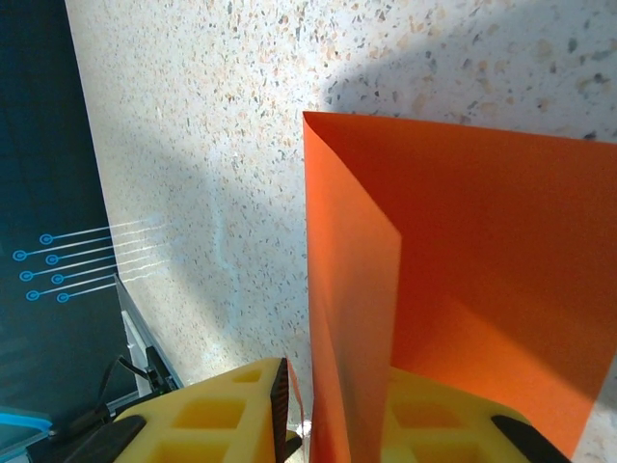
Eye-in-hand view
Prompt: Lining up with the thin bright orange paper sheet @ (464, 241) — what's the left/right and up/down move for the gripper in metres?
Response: 0.038 m to the right and 0.028 m up

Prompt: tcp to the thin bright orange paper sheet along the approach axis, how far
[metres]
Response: about 0.017 m

